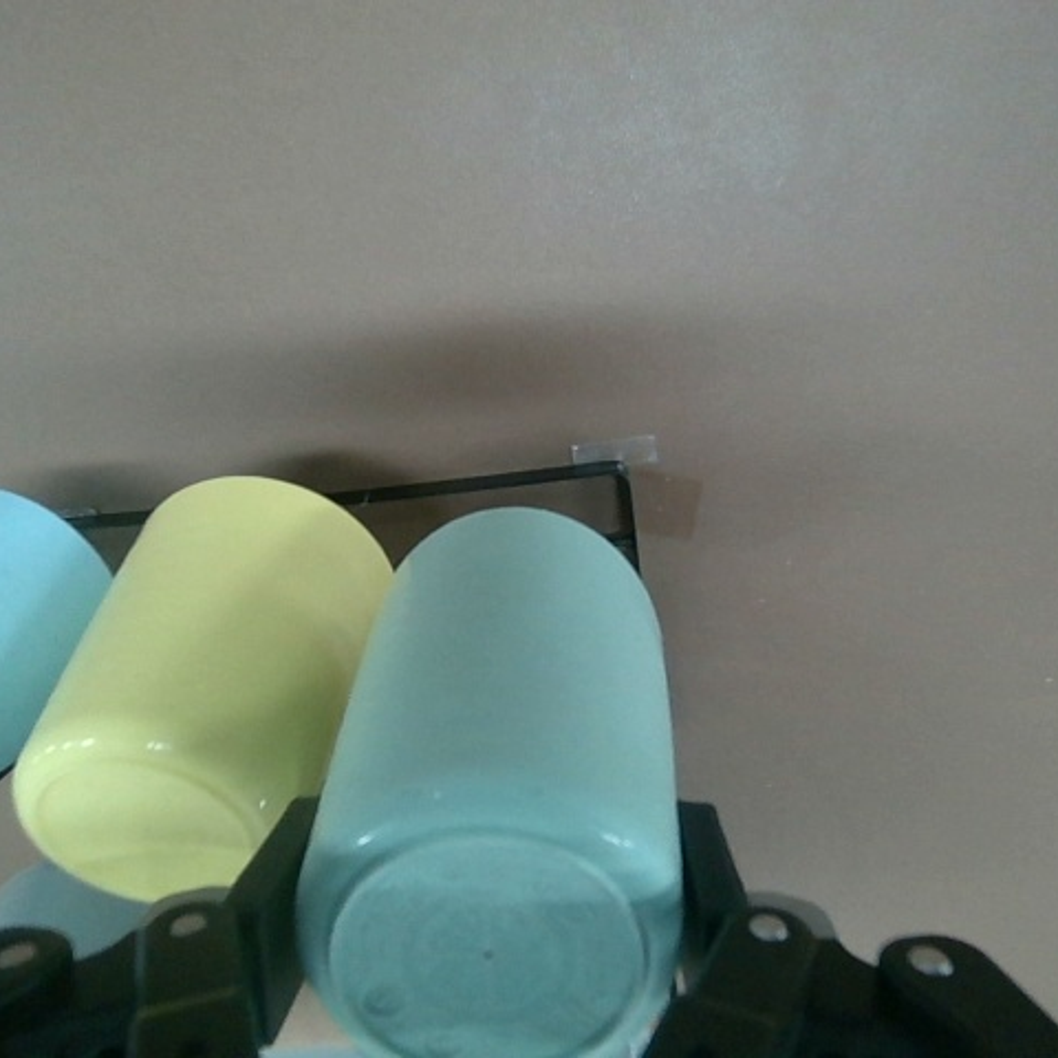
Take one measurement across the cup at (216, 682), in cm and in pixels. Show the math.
True size ~ 10.1 cm
Endpoints: (107, 890), (316, 494)
Apparent size = sqrt((316 - 107)**2 + (890 - 494)**2) = 448 px
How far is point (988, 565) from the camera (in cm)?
32.1
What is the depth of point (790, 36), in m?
0.26
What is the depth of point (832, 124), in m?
0.27
